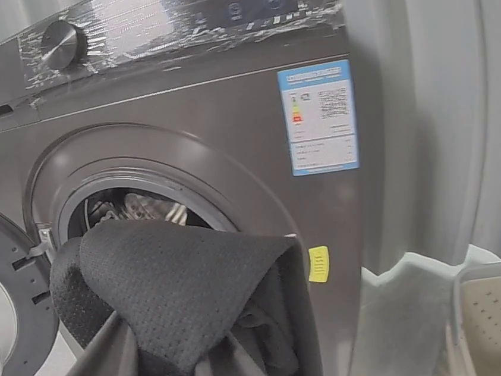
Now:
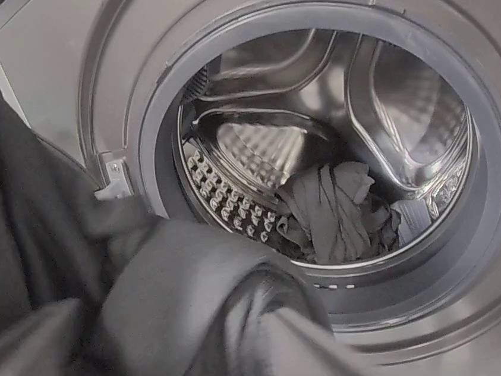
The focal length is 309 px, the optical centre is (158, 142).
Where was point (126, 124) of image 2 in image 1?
[52, 212]
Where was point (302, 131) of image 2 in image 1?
[183, 205]
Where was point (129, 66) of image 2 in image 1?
[55, 184]
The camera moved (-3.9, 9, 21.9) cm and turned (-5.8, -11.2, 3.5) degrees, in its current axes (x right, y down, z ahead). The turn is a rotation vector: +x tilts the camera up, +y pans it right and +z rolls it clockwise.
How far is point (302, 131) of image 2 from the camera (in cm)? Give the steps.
Same point in image 1: (183, 205)
Lens distortion: too large to triangulate
Estimated depth ≈ 50.7 cm
